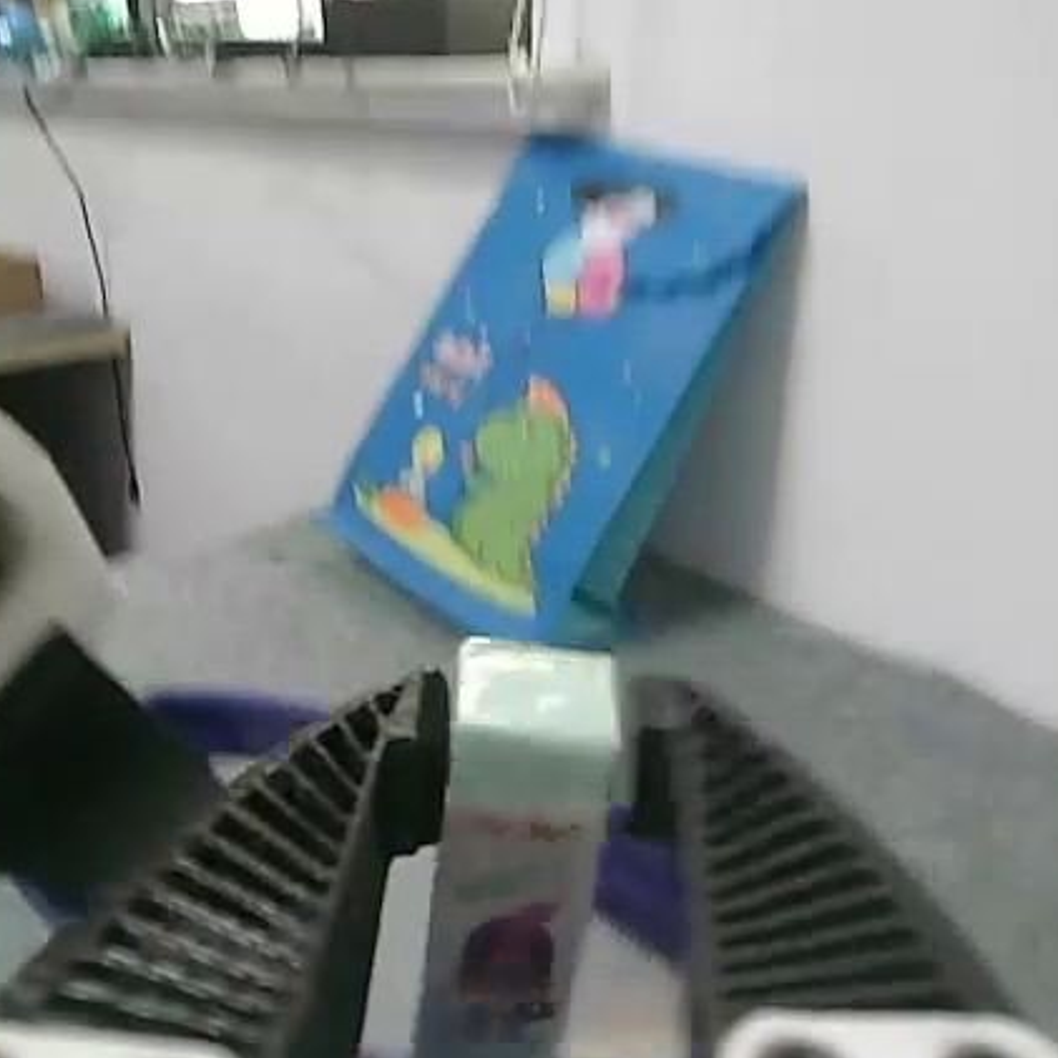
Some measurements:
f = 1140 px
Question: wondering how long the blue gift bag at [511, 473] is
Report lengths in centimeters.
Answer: Approximately 23.5 centimeters.

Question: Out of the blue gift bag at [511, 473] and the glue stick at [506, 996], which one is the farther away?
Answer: The blue gift bag.

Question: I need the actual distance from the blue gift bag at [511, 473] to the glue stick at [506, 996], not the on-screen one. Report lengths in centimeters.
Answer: Approximately 40.7 centimeters.

